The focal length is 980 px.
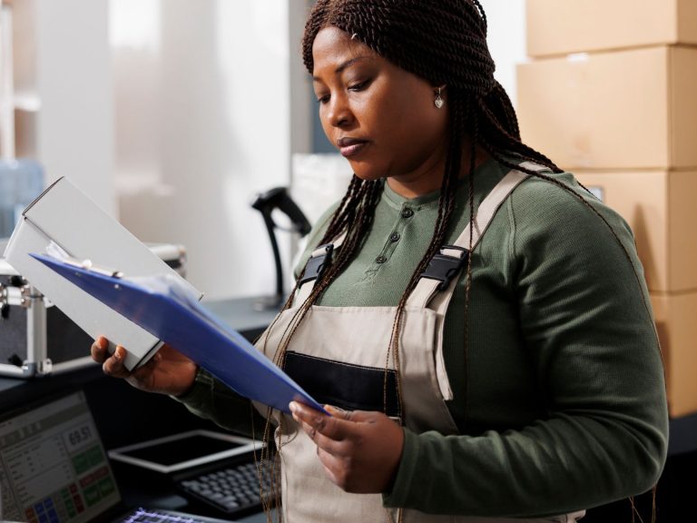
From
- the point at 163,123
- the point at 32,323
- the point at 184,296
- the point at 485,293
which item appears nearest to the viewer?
the point at 184,296

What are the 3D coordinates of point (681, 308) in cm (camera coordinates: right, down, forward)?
(72, 10, 216)

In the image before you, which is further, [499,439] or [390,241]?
[390,241]

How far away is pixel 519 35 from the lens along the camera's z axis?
8.37 ft

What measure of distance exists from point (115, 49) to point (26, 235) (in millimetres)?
2803

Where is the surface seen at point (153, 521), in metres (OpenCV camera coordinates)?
(-0.32, 0.43, 1.60)

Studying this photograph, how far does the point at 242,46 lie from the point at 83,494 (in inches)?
80.8

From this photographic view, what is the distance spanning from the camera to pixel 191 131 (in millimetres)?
3606

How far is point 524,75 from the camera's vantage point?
236 centimetres

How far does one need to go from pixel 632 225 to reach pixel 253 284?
1595 mm

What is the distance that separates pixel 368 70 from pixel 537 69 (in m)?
1.32

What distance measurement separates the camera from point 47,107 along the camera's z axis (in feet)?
11.1

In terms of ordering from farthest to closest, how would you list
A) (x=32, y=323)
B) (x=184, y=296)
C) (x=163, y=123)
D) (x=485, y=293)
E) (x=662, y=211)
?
(x=163, y=123), (x=662, y=211), (x=32, y=323), (x=485, y=293), (x=184, y=296)

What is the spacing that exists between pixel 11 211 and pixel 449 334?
104 inches

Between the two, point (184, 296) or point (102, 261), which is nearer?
point (184, 296)

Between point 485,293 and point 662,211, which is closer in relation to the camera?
point 485,293

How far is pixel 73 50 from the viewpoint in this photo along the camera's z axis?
11.2 ft

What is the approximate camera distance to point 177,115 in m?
3.66

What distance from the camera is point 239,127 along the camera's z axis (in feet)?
11.2

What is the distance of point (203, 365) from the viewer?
1063 mm

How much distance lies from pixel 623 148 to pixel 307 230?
2.73 feet

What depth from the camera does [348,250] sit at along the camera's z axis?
1.25 meters

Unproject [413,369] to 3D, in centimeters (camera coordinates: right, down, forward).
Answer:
(7, 12, 108)
